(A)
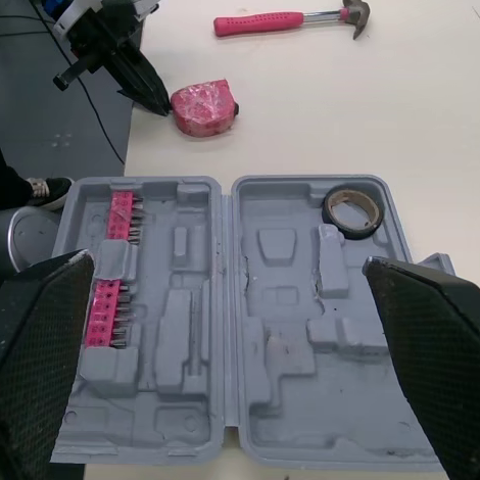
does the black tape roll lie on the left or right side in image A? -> Right.
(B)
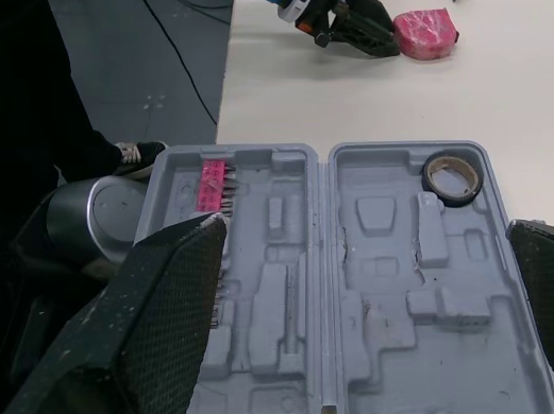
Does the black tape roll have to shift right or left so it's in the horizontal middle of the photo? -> Left.
